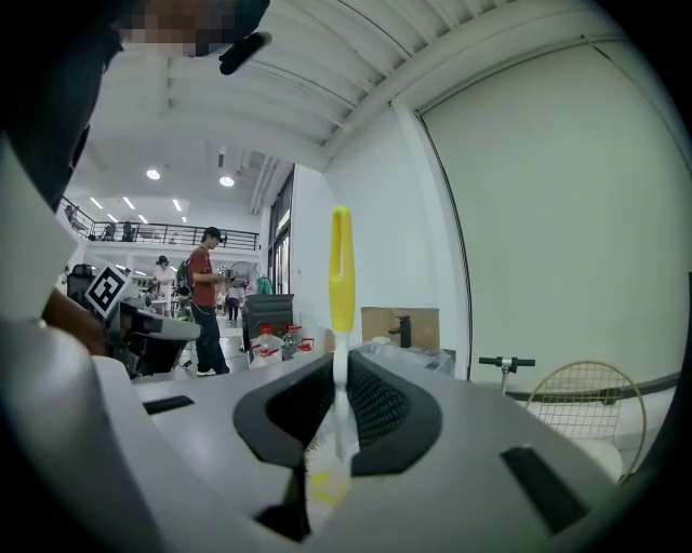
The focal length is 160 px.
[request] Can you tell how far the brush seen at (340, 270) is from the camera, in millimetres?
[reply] roughly 110 millimetres
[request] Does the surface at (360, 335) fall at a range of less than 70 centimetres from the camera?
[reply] nope
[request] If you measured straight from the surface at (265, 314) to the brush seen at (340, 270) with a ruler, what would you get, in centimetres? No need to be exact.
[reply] roughly 171 centimetres
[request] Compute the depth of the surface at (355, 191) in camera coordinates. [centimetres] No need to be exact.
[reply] roughly 142 centimetres
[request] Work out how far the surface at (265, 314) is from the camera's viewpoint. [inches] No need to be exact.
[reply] roughly 61 inches
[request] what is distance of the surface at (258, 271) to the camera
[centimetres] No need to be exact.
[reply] roughly 601 centimetres
